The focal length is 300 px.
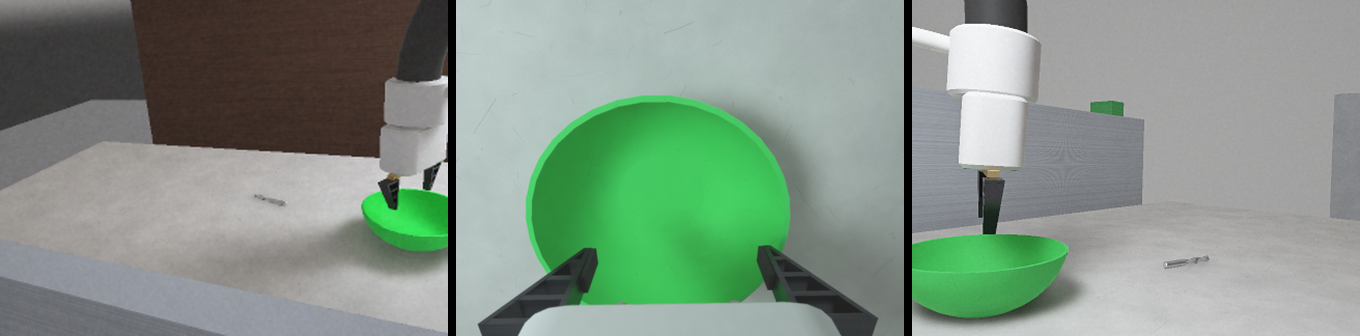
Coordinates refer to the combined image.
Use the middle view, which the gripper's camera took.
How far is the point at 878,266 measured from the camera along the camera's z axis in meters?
0.228

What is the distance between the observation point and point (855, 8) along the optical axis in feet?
0.546

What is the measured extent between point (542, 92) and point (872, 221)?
23.6cm

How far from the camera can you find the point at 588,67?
17.3cm

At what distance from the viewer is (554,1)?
0.528 ft

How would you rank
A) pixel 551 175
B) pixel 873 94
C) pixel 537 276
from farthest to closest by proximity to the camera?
pixel 537 276
pixel 873 94
pixel 551 175

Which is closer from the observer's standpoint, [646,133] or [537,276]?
[646,133]

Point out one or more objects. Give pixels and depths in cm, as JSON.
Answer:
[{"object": "bowl", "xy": [659, 202], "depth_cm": 19.9}]

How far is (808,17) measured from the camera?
167mm

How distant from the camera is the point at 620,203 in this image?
0.199m

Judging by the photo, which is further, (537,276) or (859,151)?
(537,276)

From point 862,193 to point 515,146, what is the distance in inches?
9.11

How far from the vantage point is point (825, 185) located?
20.3cm

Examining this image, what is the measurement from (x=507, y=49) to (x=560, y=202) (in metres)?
0.092

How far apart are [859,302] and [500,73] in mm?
303

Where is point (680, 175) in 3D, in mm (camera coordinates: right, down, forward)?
(0, 4, 193)

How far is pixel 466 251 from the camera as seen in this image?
0.699 feet

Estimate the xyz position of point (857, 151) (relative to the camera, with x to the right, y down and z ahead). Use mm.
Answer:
(115, -11, 195)
